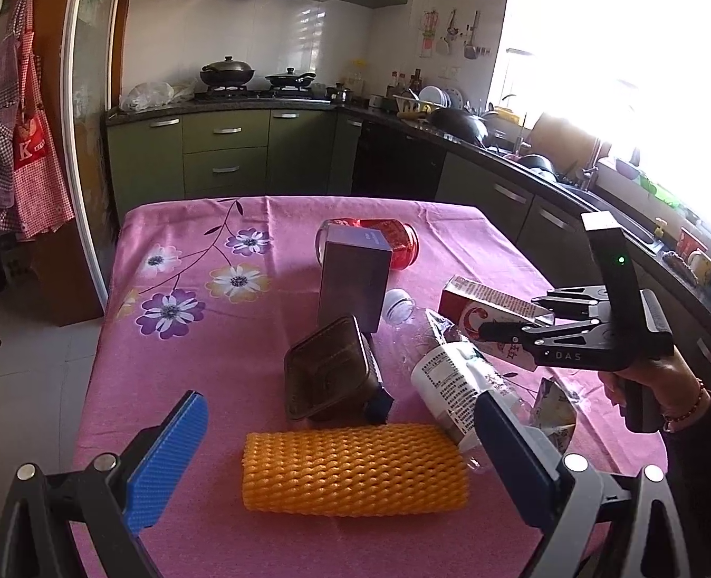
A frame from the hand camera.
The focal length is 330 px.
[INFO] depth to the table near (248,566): 5.0 inches
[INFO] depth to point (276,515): 6.3 inches
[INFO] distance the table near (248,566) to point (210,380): 5.8 inches
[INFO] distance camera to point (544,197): 31.9 inches
